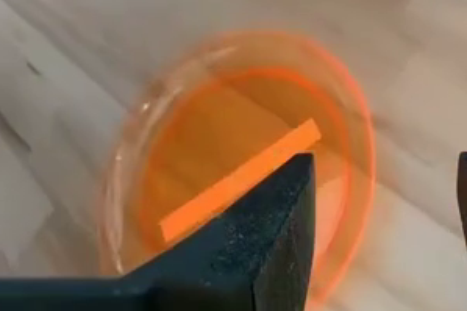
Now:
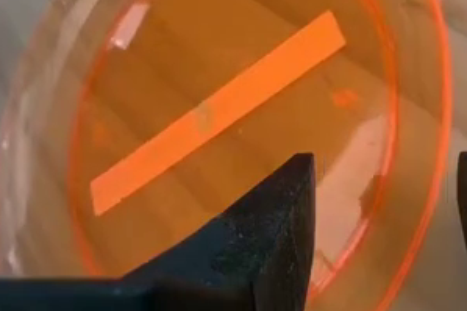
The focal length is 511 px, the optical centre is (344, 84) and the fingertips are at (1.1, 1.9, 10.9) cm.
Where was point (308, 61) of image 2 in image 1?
[300, 147]
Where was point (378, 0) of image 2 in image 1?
[340, 114]
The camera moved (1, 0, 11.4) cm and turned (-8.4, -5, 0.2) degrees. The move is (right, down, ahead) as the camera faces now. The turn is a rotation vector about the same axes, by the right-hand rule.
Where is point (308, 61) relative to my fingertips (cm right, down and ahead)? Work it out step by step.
Match in image 1: (300, 147)
Lens distortion: small
Without the rotation = (300, 147) rotated by (8.4, 5, -0.2) degrees = (345, 72)
Parallax in x = 345 − 308 = 37 px
Pixels from centre = 345 − 344 = 1 px
Depth = (focal length × move right − pixels from centre × move ahead) / parallax = (511 × 1 − 1 × 11.4) / 37 = (511 − 11.4) / 37 = 499.6 / 37 = 13.5 cm
Right of the camera = (x − centre x) × depth / focal length = (308 − 344) × 13.5 / 511 = -1.0 cm
Down from the camera = (y − centre y) × depth / focal length = (61 − 84) × 13.5 / 511 = -0.6 cm
From the fingertips = (right, down, depth) − fingertips = (-1.0, -0.6, 13.5) − (1.1, 1.9, 10.9) = (-2.1, -2.5, 2.6) cm
Would the fingertips close on that exact spot? no
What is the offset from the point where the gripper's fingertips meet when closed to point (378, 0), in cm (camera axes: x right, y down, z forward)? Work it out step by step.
Match in image 1: (340, 114)
Lens distortion: small
Without the rotation = (340, 114) rotated by (8.4, 5, -0.2) degrees = (385, 39)
Parallax in y = 39 − 0 = 39 px
Pixels from centre = 39 − 84 = -45 px
Depth = (focal length × move down − pixels from centre × move ahead) / parallax = (511 × 0 − (-45) × 11.4) / 39 = (0 − (-513)) / 39 = 513 / 39 = 13.2 cm
Right of the camera = (x − centre x) × depth / focal length = (378 − 344) × 13.2 / 511 = 0.9 cm
Down from the camera = (y − centre y) × depth / focal length = (0 − 84) × 13.2 / 511 = -2.2 cm
From the fingertips = (right, down, depth) − fingertips = (0.9, -2.2, 13.2) − (1.1, 1.9, 10.9) = (-0.2, -4.1, 2.3) cm
Would the fingertips close on that exact spot? no
